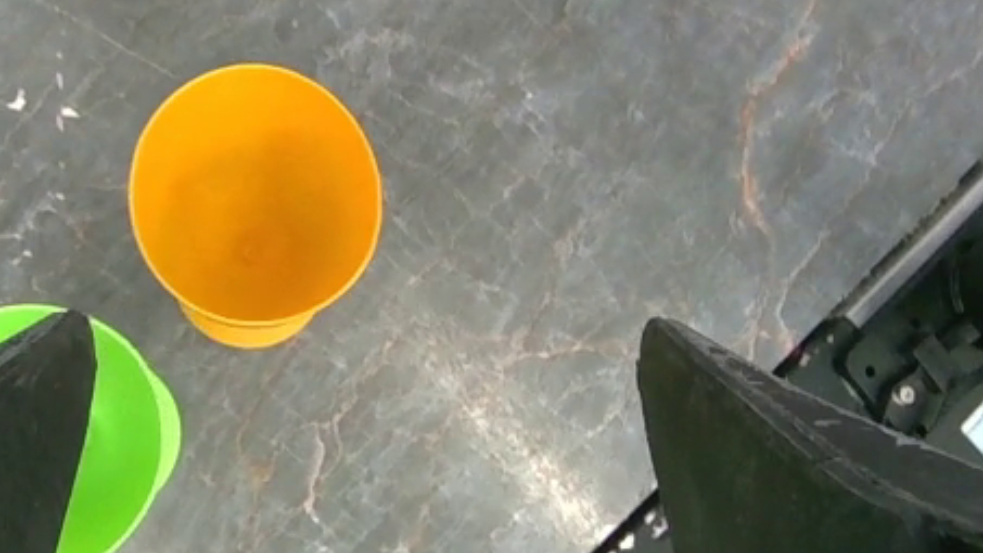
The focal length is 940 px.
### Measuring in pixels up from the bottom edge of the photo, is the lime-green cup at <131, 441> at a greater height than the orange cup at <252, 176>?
no

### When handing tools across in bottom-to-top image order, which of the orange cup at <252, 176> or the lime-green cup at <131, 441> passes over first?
the lime-green cup

